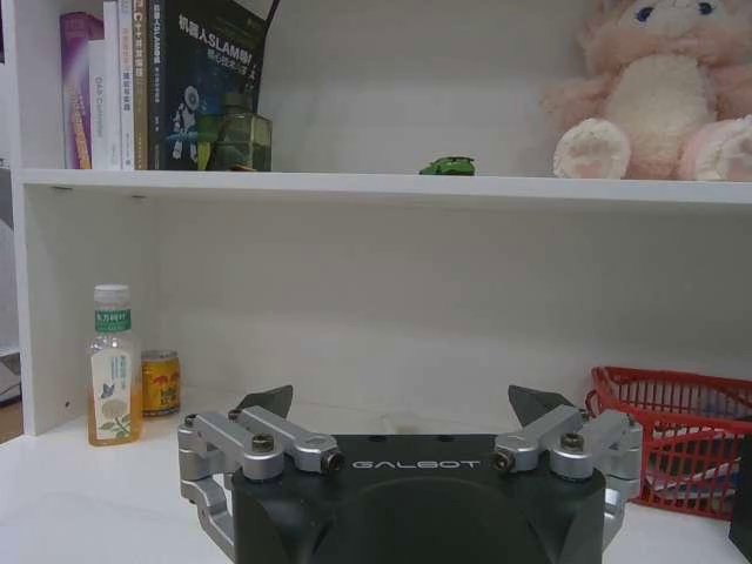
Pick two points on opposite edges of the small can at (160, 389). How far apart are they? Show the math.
Physical size ≈ 9.4 cm
Edge pixels: (160, 351), (160, 416)
Size in the image = 416 - 351 = 65 px
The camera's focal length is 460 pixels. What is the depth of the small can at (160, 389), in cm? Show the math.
Distance = focal length × physical size / size in the image = 460 × 9.4 / 65 = 66.5 cm
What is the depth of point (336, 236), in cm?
72.7
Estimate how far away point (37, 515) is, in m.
0.445
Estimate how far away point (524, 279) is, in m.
0.668
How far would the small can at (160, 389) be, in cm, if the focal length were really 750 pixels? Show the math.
Distance = focal length × physical size / size in the image = 750 × 9.4 / 65 = 108.5 cm
